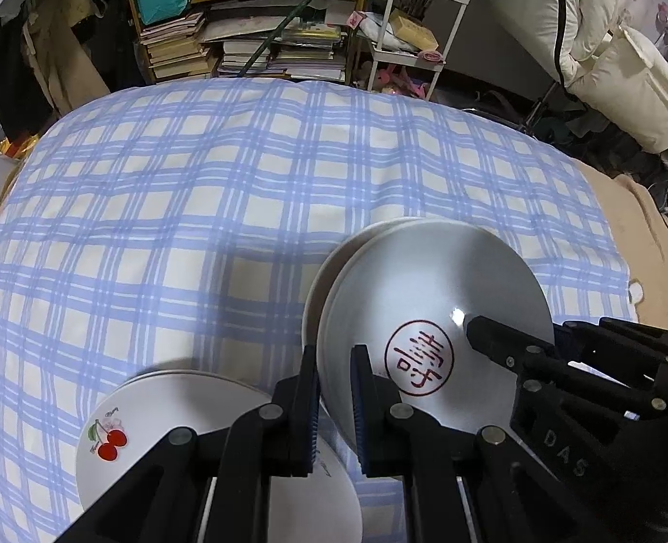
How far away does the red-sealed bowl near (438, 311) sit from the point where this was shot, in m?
Its depth is about 0.152 m.
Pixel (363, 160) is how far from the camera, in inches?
It's roughly 10.4 in from the lens.
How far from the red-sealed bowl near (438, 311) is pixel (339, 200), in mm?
The distance is about 130 mm.
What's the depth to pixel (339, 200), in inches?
Roughly 9.5 in from the viewpoint.
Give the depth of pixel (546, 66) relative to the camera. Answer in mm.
I'd say 430 mm.
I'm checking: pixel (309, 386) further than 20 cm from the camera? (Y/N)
N
